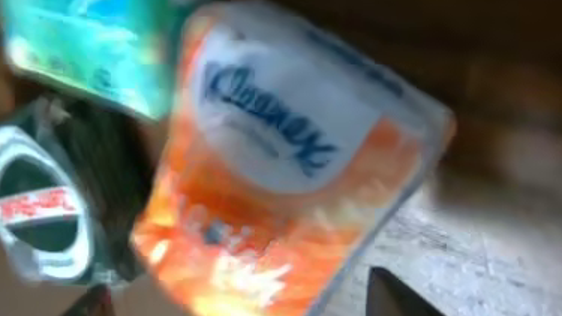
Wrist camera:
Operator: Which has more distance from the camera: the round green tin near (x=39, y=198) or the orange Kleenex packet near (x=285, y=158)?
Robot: The round green tin.
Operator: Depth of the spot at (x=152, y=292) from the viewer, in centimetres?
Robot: Approx. 17.9 cm.
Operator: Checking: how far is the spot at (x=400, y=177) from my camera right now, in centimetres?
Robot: Approx. 9.1 cm.
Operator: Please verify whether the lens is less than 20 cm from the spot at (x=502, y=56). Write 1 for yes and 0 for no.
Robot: 1
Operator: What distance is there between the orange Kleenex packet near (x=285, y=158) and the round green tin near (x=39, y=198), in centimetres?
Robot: Approx. 10.0 cm.
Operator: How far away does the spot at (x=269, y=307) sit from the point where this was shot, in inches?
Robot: Approx. 4.3 in.
